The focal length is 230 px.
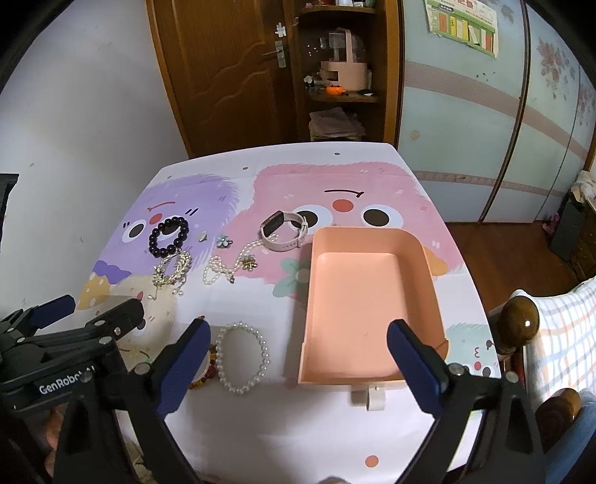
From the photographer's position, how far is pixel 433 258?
0.280m

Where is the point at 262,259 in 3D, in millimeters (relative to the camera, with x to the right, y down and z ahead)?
(-48, 3, 307)

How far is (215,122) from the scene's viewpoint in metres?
1.327

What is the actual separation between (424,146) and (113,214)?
149.0 cm

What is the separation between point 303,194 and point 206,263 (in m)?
0.203

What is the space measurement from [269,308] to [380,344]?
5.13 inches

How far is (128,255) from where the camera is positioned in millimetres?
342

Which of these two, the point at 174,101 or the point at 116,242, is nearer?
the point at 116,242

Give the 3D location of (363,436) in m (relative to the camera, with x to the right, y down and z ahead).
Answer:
(0.060, 0.167, 0.156)

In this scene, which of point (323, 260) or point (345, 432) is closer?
point (345, 432)

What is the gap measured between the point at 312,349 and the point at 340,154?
43.5cm

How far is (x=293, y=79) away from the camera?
1.106 metres

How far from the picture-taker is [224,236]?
1.103ft

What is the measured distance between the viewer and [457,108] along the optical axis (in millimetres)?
665

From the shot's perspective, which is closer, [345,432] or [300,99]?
[345,432]

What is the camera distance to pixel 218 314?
0.844 ft

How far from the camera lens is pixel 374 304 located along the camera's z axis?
9.64 inches
